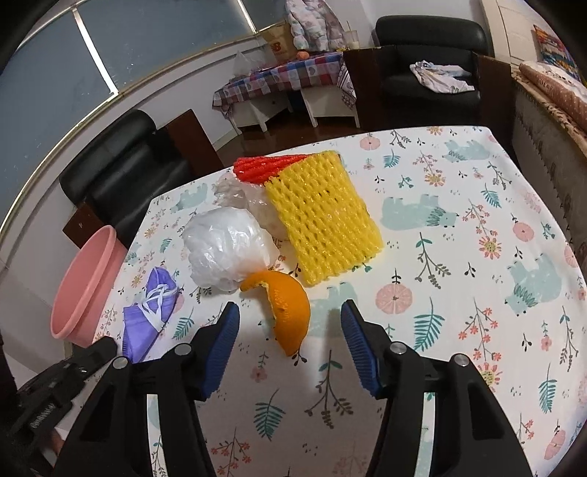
How far back from the lens is the orange peel at (286, 308)?
about 4.7 inches

Range to the table at (477, 294)?
about 4.1 inches

Relative to the camera, is the surface at (354, 406) nearer than the surface at (425, 227)?
yes

depth from camera for the white plastic bag ball at (228, 250)
about 5.3 inches

distance camera the surface at (436, 200)
about 6.2 inches

Quick one: the surface at (143, 165) or the surface at (239, 102), which is farther out from the camera?
the surface at (239, 102)

How far back from the lens is the surface at (170, 364)?
about 2.6 inches

Say the depth of the surface at (382, 374).
about 2.5 inches

